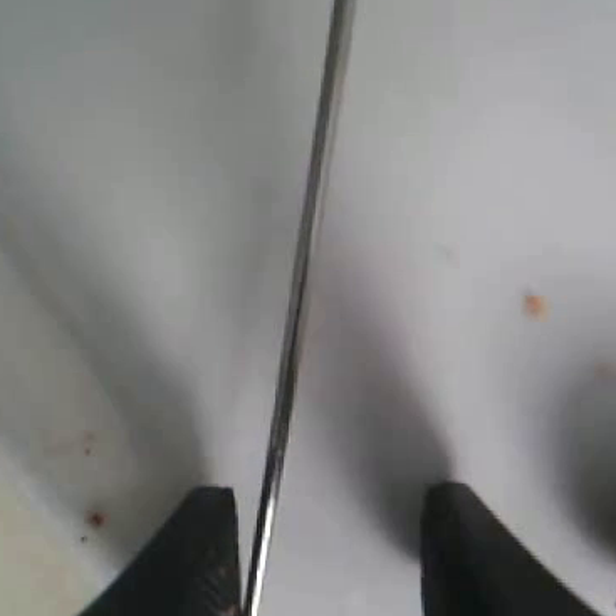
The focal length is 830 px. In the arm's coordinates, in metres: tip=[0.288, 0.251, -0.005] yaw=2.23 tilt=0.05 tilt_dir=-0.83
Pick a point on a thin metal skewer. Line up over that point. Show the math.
Thin metal skewer: pixel (294, 328)
Where the gripper would land: (334, 532)
Gap right in the picture ≈ -0.006 m
Gap up in the picture ≈ 0.033 m
Picture right, in the arm's axes = (cos(yaw), sin(yaw)) = (cos(2.23), sin(2.23)) = (-0.612, 0.790)
Picture up, in the arm's axes = (-sin(yaw), cos(yaw)) = (-0.790, -0.612)
Move = gap right × picture right + gap up × picture up = -0.006 × (-0.612, 0.790) + 0.033 × (-0.790, -0.612) = (-0.022, -0.025) m
Target = tip + move = (0.288, 0.251) + (-0.022, -0.025) = (0.266, 0.226) m
Distance to move = √((-0.022)² + (-0.025)²) = 0.033 m
Lined up already (within 0.02 m)? 0.033 ≥ 0.02, so no
